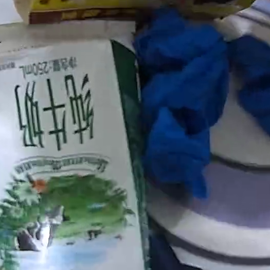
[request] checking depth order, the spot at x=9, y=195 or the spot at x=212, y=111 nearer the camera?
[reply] the spot at x=9, y=195
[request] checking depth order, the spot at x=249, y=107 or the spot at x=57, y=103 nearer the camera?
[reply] the spot at x=57, y=103
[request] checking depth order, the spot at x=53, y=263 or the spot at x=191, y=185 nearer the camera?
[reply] the spot at x=53, y=263
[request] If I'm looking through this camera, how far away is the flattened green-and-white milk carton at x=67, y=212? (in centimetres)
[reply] 9.6 centimetres
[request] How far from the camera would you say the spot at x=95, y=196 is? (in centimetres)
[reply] 10.0 centimetres
